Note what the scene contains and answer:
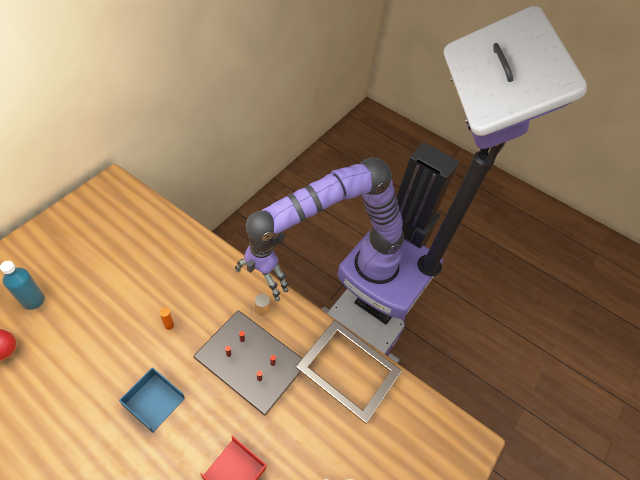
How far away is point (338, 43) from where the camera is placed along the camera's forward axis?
2910mm

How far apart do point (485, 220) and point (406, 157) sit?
68.4cm

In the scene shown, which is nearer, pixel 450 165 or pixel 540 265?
pixel 450 165

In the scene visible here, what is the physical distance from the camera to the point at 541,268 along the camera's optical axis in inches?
116.44

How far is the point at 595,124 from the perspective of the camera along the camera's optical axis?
9.303 ft

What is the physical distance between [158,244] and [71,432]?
0.63 m

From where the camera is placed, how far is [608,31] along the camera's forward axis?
250.1 cm

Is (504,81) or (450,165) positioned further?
(450,165)

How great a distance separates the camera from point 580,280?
293.4 centimetres

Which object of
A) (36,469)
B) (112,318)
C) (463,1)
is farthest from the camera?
(463,1)

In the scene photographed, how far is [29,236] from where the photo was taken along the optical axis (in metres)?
1.67

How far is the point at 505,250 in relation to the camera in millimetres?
3010

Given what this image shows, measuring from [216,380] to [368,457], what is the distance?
0.48m

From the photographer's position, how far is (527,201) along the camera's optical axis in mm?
3265

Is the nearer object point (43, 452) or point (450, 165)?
point (43, 452)

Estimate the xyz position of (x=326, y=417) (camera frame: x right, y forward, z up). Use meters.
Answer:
(0.019, 1.416, -0.506)

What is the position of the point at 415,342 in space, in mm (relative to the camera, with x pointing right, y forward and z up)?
(500, 2599, -537)

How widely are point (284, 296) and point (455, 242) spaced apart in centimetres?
167.7

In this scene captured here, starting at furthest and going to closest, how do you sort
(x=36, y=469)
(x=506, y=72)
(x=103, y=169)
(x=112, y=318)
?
(x=103, y=169), (x=112, y=318), (x=36, y=469), (x=506, y=72)

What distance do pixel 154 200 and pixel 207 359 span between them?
2.166 ft

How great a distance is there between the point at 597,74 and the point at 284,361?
2342mm

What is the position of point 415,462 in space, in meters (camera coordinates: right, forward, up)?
(0.263, 1.369, -0.613)

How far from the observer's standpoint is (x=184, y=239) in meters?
1.72
